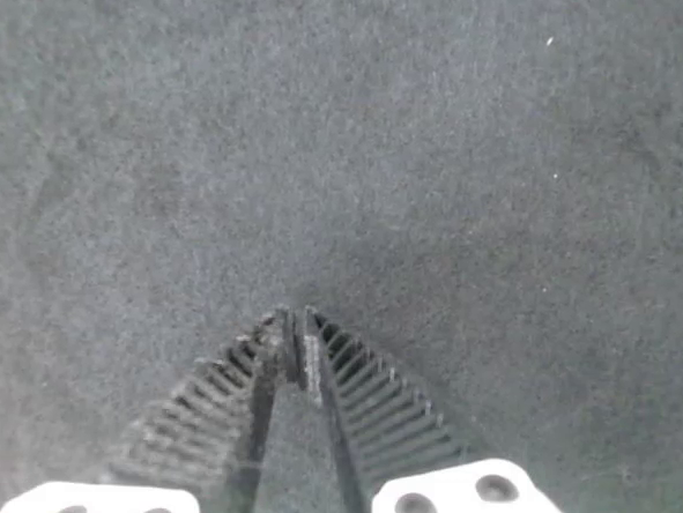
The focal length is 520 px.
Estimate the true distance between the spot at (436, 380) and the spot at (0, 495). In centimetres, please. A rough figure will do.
11 cm.
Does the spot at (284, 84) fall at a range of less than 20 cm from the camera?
Yes.
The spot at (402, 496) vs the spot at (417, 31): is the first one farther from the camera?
No.
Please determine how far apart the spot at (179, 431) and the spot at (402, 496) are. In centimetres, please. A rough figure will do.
4 cm.
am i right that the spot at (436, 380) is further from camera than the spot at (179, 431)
Yes.
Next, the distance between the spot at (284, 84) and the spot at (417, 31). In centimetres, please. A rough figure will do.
3 cm.
